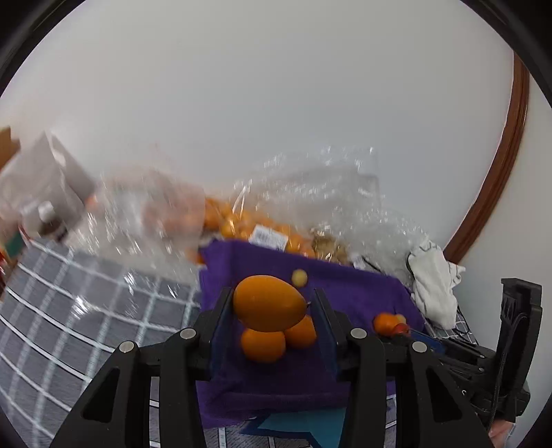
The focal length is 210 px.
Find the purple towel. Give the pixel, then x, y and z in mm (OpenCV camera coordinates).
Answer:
[345, 283], at (120, 73, 336)

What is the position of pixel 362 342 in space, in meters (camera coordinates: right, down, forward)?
(0.035, 0.041, 0.071)

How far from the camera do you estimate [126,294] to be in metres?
0.187

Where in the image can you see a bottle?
(48,217)

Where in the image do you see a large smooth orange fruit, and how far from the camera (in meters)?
[269, 302], 0.109 meters

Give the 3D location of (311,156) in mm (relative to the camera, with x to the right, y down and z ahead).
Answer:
(69, -149, 361)

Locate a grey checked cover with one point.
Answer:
(69, 310)

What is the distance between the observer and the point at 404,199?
0.438 meters

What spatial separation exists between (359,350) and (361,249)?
0.346 m

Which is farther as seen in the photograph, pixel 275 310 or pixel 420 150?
pixel 420 150

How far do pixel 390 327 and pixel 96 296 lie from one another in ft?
1.227

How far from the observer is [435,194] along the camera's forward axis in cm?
43.5

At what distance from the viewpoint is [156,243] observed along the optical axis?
8.94 inches

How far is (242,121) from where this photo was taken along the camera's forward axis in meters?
0.319

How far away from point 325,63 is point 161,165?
350mm

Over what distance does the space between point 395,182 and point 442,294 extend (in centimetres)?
26.7

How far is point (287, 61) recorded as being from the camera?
25.9cm

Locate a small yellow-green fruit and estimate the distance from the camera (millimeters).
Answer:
(299,277), 297 millimeters

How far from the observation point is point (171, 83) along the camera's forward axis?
259 millimetres

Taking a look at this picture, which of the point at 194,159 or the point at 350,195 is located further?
the point at 350,195

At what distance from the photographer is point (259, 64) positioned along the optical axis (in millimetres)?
260

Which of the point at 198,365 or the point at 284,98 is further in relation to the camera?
the point at 284,98
